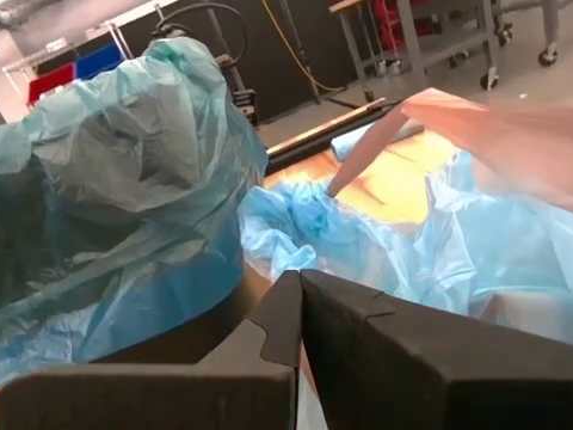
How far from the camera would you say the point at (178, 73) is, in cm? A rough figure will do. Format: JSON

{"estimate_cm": 19}

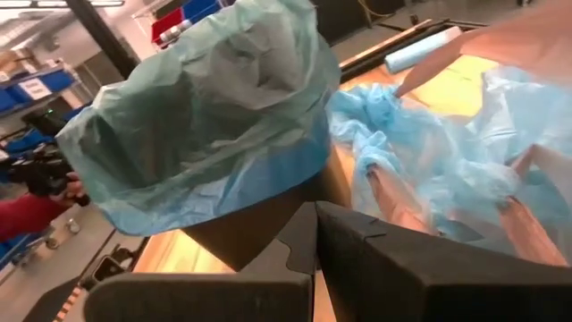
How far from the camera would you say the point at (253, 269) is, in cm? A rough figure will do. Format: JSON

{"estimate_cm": 5}

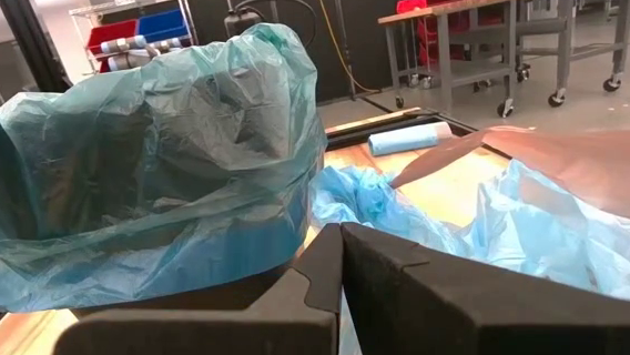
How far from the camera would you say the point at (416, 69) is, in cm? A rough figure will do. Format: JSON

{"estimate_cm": 439}

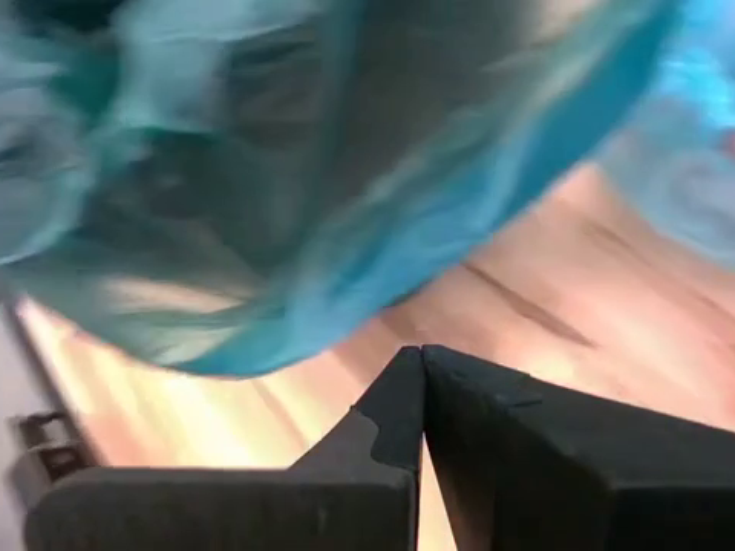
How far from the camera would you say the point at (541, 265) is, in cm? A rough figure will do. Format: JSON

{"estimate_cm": 30}

